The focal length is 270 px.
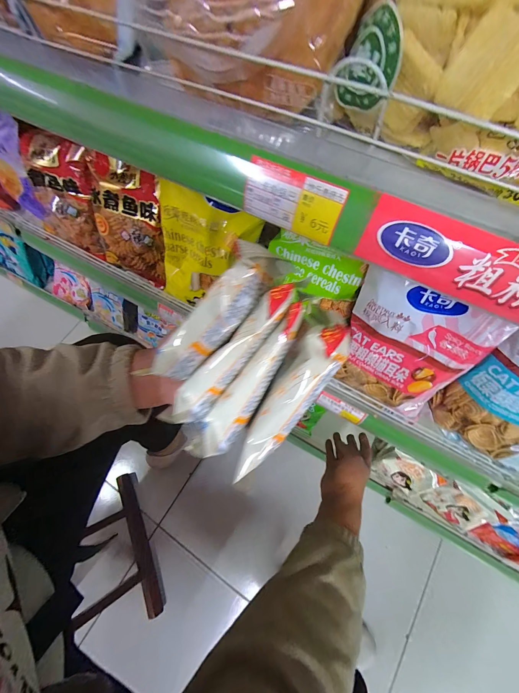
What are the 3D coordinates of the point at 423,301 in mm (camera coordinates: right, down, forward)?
(149, -41, 248)

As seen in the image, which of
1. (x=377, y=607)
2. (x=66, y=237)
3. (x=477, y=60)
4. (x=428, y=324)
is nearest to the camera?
(x=477, y=60)

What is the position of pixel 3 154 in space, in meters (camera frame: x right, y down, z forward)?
(-0.422, -0.317, 0.449)

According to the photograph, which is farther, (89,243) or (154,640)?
(154,640)

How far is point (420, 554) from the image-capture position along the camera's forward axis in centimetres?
63.5

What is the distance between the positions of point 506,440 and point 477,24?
0.368m

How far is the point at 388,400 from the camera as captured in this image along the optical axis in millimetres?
337

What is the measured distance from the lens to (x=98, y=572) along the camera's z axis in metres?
0.641

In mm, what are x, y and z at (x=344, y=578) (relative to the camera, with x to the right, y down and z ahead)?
(91, 248, 292)

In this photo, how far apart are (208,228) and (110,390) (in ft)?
0.694

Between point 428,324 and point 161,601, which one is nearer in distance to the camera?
point 428,324

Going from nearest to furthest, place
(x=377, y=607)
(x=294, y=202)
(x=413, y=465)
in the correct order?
(x=294, y=202)
(x=413, y=465)
(x=377, y=607)

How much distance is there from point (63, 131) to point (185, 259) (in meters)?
0.171

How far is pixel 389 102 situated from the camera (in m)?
0.136

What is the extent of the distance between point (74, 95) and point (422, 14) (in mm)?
248

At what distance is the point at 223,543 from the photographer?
69.0 cm

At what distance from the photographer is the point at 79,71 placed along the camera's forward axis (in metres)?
0.211

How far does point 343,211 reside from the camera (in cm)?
17.5

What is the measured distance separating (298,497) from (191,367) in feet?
2.252

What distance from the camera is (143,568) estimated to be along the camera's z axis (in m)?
0.641

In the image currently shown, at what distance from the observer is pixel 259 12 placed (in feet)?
0.453

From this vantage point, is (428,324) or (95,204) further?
(95,204)

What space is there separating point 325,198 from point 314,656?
36.6 cm
